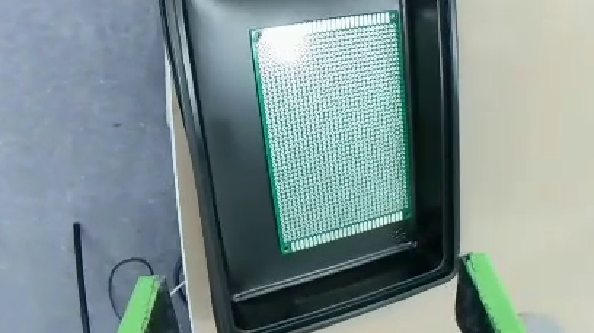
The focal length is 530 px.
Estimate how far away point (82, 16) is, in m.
1.008
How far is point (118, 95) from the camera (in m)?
1.073
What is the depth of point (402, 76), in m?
0.279
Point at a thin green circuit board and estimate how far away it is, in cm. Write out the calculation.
Pixel: (326, 74)
Edges: (324, 20), (352, 234)
Apparent size = √((352 - 324)² + (234 - 20)²) = 216 px
Physical size ≈ 11.7 cm
Distance from the camera = focal length · physical size / apparent size = 530 · 11.7 / 216 = 28.7 cm
